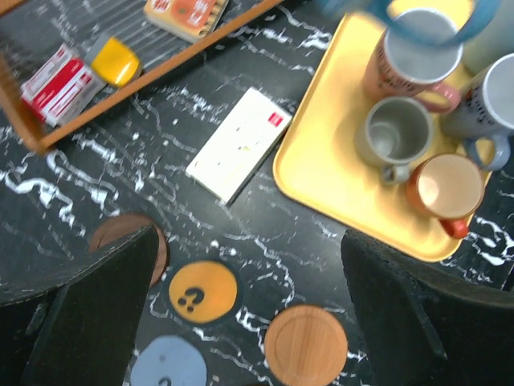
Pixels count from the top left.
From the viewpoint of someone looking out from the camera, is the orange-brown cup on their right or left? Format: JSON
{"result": "right"}
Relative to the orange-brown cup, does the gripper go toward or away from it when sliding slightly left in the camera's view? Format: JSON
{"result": "away from"}
